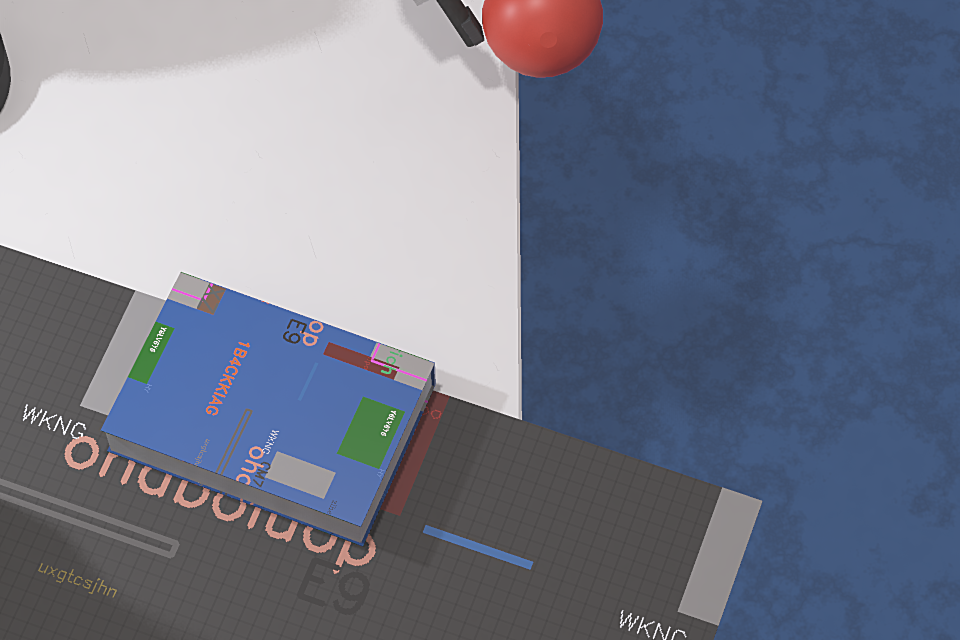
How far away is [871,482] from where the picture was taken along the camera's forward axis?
2.573m

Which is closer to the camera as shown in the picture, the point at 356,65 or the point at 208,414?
the point at 208,414

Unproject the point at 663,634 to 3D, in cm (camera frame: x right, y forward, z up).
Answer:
(11.1, 167.3, -19.1)

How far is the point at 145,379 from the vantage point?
1.715 meters

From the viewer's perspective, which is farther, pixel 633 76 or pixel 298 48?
pixel 633 76

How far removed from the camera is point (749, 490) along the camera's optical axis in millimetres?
2569

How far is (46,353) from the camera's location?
1760 mm

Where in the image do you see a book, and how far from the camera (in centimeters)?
(270, 408), 170.6 centimeters

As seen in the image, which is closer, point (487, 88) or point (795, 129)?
point (487, 88)

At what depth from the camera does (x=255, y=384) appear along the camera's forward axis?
5.621ft

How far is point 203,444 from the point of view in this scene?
5.561ft

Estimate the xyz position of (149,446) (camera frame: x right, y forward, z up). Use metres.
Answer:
(-0.203, 1.695, -0.078)

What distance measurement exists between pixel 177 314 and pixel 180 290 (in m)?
0.017

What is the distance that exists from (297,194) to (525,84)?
982 millimetres

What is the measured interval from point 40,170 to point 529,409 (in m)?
0.874

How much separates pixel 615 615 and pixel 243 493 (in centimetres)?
24.1

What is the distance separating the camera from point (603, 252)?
8.803 feet

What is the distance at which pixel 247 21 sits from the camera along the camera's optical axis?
187.5 centimetres
